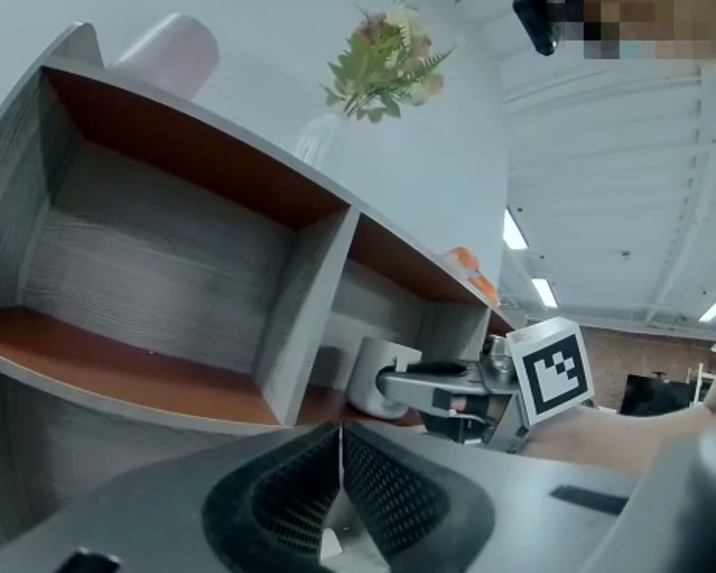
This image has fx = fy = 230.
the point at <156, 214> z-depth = 0.21 meters.
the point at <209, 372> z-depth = 0.23 meters.
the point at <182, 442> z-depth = 0.22 meters.
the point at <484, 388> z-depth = 0.17 meters.
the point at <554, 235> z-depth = 2.38 meters.
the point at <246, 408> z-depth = 0.18 meters.
